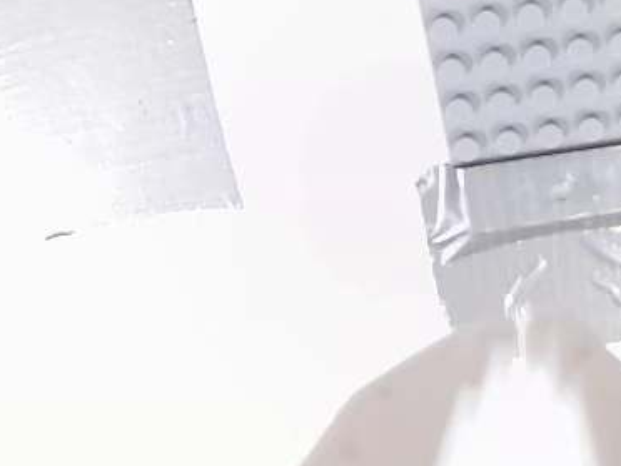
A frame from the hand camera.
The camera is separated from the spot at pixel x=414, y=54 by 17.6 cm.
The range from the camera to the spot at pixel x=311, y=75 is 18.1 cm.
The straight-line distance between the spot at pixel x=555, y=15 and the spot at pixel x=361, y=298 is 7.7 cm.
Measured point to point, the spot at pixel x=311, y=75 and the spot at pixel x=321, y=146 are 1.6 cm apart.
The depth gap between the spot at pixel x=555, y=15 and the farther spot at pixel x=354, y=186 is 2.6 cm.
